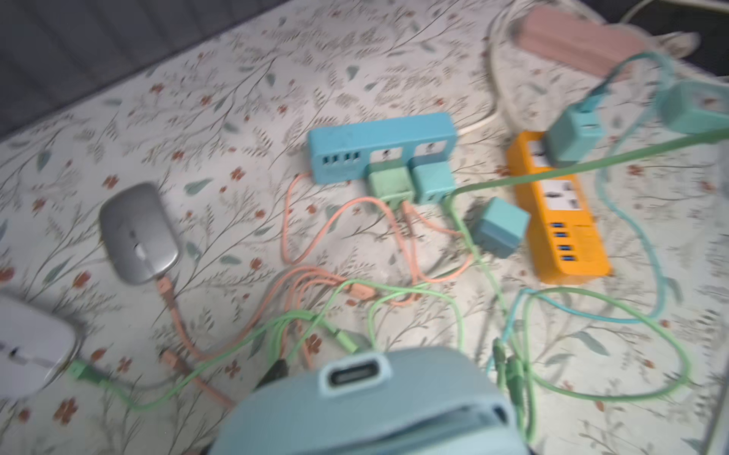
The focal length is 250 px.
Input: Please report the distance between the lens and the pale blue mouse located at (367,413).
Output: 6.0 centimeters
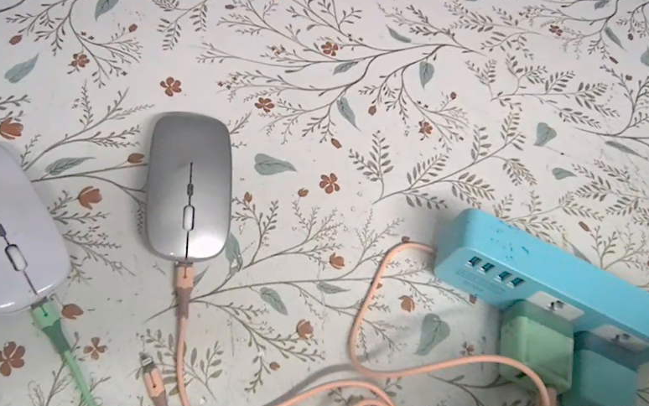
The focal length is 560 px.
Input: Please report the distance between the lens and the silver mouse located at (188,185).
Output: 36.7 centimeters
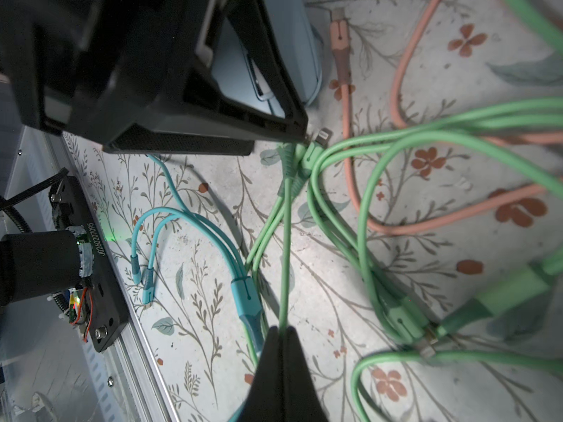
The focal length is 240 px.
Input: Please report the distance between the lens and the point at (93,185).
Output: 27.8 centimeters
